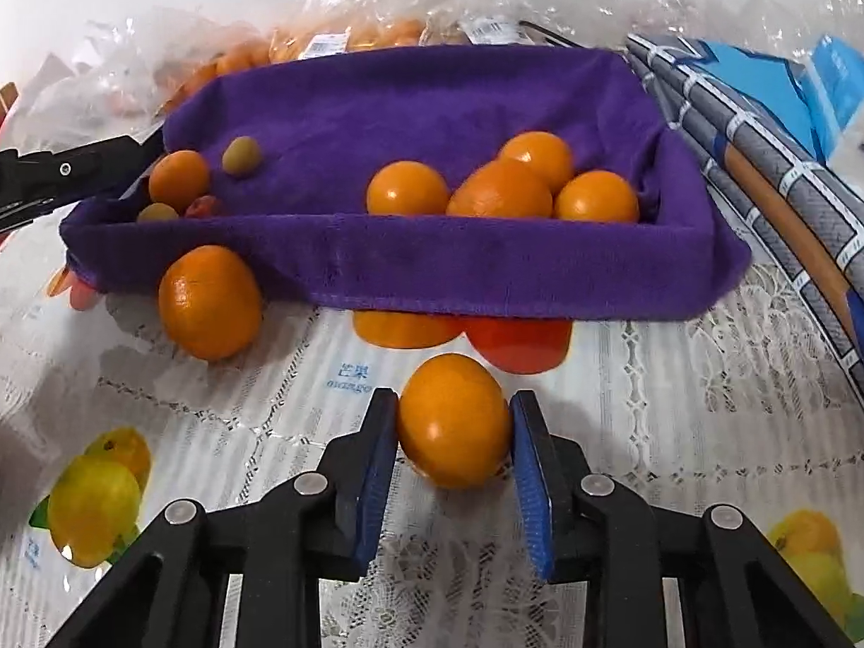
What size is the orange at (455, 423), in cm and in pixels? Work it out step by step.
Physical span ≈ 3.3 cm
Endpoints: (410, 378), (499, 467)
Apparent span = √((499 − 410)² + (467 − 378)²) = 126 px
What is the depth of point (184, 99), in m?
0.360
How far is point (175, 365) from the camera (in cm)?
15.6
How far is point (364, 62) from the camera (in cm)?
29.3
